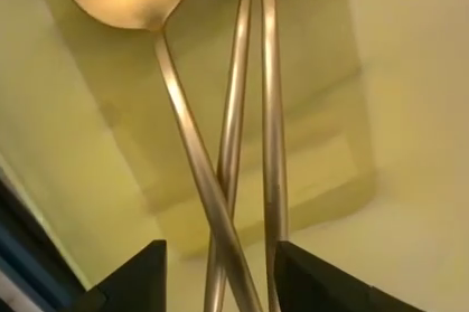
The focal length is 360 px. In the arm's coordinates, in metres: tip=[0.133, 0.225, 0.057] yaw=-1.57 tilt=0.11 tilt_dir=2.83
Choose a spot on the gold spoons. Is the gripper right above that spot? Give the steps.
Gold spoons: at (222, 200)
Where the gripper would land: (221, 244)
Offset right in the picture ≈ 0.001 m
Offset up in the picture ≈ 0.011 m
Picture right, in the arm's axes = (cos(yaw), sin(yaw)) = (cos(-1.57), sin(-1.57)) = (0.001, -1.000)
Picture up, in the arm's axes = (-sin(yaw), cos(yaw)) = (1.000, 0.001)
Move = offset right × picture right + offset up × picture up = 0.001 × (0.001, -1.000) + 0.011 × (1.000, 0.001) = (0.011, -0.001) m
New position = tip + move = (0.133, 0.225) + (0.011, -0.001) = (0.144, 0.224) m
Length of the move = √(0.011² + (-0.001)²) = 0.011 m
Lined up (within 0.02 m)? 0.011 < 0.02, so yes
